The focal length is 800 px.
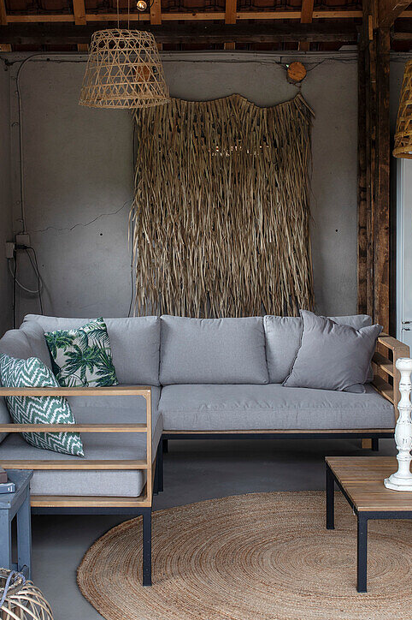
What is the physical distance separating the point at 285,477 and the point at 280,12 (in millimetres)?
3601

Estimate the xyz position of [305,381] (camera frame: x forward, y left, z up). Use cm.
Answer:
(470, -58, -41)

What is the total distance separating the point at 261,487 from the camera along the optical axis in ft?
14.3

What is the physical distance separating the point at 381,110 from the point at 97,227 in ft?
7.68

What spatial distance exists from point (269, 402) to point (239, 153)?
8.26 feet

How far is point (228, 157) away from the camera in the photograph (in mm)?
6227

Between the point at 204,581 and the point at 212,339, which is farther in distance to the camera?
the point at 212,339

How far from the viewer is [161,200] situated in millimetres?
6197

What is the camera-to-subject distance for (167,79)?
6356 mm

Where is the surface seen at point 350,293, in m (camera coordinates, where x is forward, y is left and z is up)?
(6.43, -1.15, 0.13)

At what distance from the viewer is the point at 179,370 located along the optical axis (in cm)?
483

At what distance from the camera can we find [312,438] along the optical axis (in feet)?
14.3

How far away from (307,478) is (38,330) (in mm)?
1723

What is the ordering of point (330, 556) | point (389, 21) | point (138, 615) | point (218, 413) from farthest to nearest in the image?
point (389, 21)
point (218, 413)
point (330, 556)
point (138, 615)

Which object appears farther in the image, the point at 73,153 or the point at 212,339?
the point at 73,153

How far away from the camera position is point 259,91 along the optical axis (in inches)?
250

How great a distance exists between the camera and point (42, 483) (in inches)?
125

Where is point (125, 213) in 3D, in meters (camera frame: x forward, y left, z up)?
(6.35, 0.64, 0.77)

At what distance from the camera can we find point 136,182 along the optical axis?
20.4ft

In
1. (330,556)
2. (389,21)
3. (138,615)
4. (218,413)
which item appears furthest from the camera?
(389,21)

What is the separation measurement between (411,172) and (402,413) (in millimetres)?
2822

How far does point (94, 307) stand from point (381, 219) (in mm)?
2329
